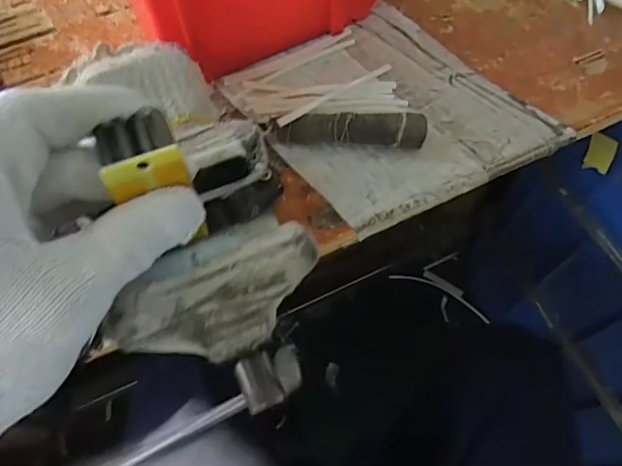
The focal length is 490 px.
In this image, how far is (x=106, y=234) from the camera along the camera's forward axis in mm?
190

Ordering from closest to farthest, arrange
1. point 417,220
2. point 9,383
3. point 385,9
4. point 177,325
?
point 9,383 < point 177,325 < point 385,9 < point 417,220

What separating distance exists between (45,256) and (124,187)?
1.50 inches

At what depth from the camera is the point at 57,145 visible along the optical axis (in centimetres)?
19.3

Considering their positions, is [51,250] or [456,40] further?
[456,40]

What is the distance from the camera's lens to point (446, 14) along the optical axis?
19.80 inches

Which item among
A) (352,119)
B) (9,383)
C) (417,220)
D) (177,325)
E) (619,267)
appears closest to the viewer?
(9,383)

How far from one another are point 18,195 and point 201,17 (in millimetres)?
262

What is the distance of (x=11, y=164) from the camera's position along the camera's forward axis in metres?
0.173

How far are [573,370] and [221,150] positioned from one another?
0.875 metres

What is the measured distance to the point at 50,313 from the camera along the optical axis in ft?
0.570

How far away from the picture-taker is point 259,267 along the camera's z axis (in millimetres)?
237

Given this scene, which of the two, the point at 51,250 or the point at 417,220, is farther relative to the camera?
the point at 417,220

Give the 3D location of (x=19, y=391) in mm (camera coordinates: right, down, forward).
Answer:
(-104, 56, 173)

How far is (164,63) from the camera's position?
0.312 meters

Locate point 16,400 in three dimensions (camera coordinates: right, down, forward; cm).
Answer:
(-10.5, 6.0, 17.4)

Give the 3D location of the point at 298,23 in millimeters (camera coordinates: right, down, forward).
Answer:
(-12, -192, 446)

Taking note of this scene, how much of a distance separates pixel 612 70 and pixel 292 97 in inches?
12.14

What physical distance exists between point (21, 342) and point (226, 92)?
0.324 metres

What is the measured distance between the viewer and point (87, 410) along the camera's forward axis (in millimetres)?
945

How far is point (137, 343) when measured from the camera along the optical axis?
229mm

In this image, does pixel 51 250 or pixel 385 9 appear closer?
pixel 51 250

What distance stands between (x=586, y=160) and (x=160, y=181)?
0.658 metres
